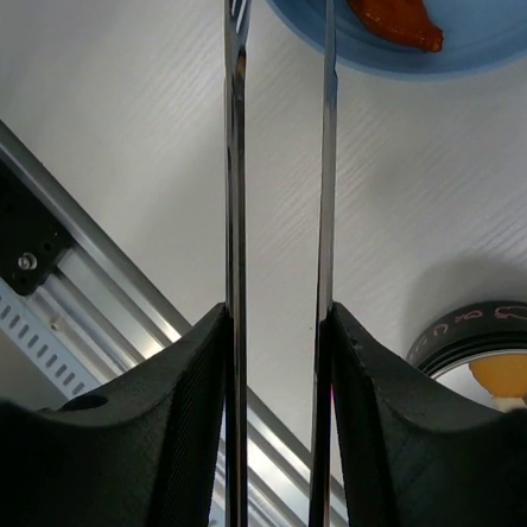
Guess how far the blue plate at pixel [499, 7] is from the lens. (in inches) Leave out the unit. 8.8
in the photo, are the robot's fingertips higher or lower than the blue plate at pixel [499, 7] Lower
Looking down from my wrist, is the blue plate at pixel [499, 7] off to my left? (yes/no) No
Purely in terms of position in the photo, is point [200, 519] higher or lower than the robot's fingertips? Lower
